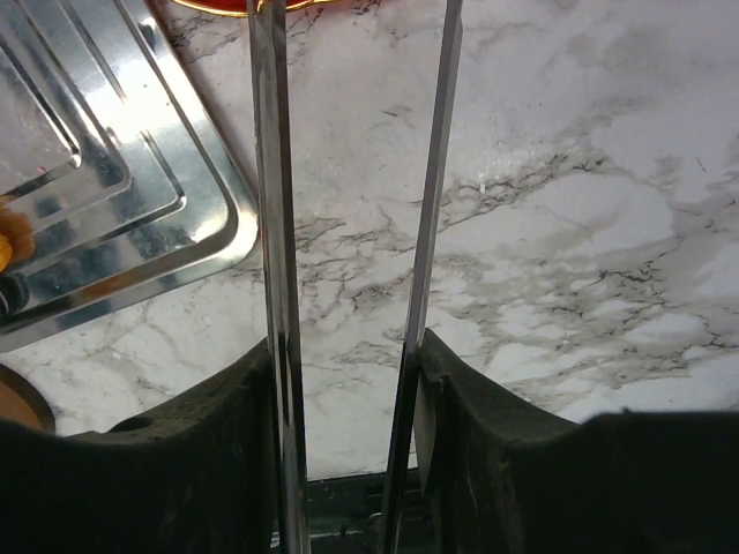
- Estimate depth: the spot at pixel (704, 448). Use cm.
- ~3 cm
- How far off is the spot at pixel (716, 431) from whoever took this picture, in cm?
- ~3 cm
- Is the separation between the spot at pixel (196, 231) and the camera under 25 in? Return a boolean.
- true
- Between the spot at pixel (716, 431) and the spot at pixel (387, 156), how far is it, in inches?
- ~9 in
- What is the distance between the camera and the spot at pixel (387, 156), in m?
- ~0.24 m
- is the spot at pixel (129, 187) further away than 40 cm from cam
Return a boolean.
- false
